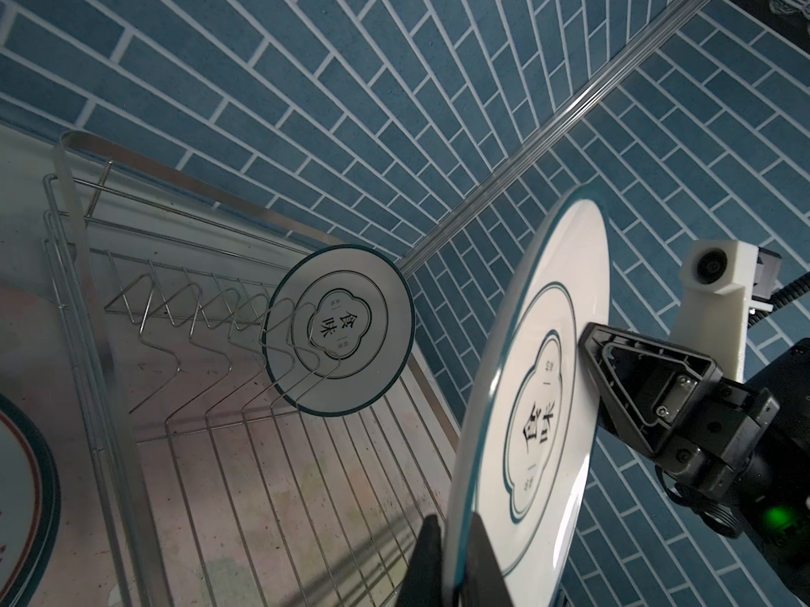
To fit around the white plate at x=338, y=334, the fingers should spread 15.6 centimeters.
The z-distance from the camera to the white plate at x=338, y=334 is 37.1 centimeters.
